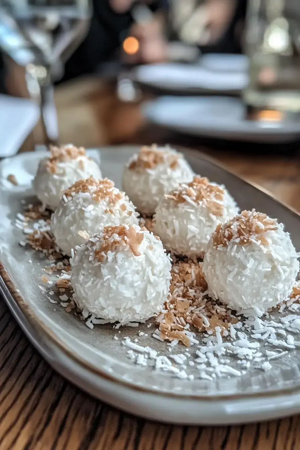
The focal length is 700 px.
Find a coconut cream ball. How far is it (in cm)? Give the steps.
Position in the image: (121, 274)
Opposite edges: (71, 277), (170, 271)
Size in the image = √((170 - 71)² + (277 - 271)²) = 99 px
True size ≈ 4.3 cm
Depth = focal length · true size / size in the image = 700 · 4.3 / 99 = 30.4 cm
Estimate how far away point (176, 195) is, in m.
0.36
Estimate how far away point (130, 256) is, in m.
0.31
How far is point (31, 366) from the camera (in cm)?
29.2
